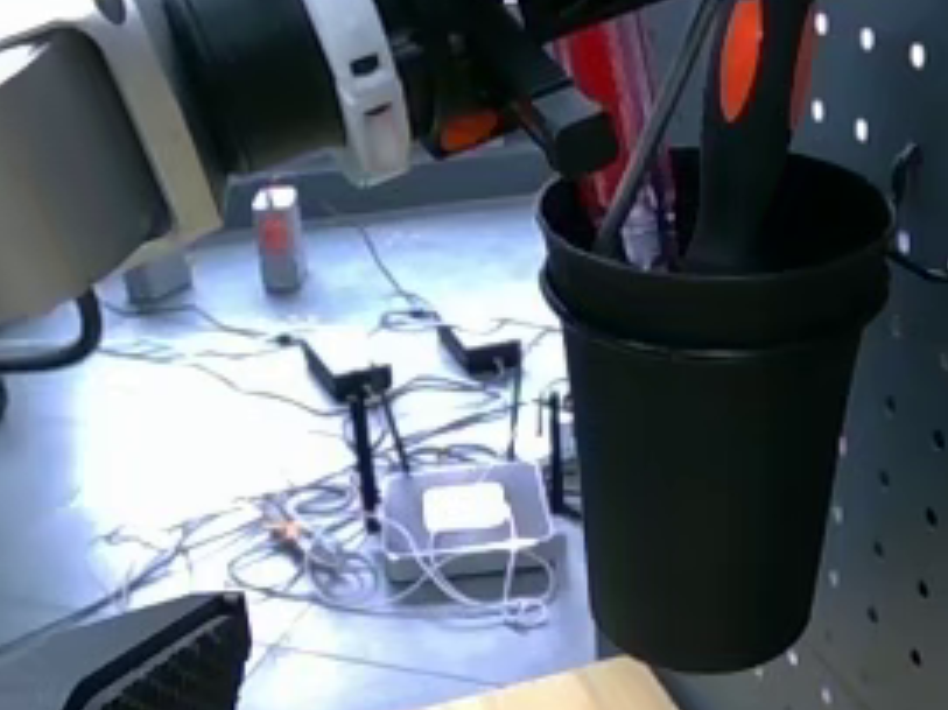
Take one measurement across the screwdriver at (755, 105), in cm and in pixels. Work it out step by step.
Real size ≈ 1.9 cm
Edge pixels: (706, 95), (795, 114)
Apparent size = sqrt((795 - 706)^2 + (114 - 95)^2) = 91 px
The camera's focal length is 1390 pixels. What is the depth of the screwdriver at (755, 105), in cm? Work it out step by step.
Distance from the camera = focal length * real size / apparent size = 1390 * 1.9 / 91 = 29.0 cm
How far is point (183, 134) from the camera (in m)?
0.240
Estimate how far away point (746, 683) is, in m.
0.535
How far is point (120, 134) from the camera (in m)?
0.240
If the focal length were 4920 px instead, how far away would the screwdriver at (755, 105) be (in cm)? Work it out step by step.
Distance from the camera = focal length * real size / apparent size = 4920 * 1.9 / 91 = 102.7 cm
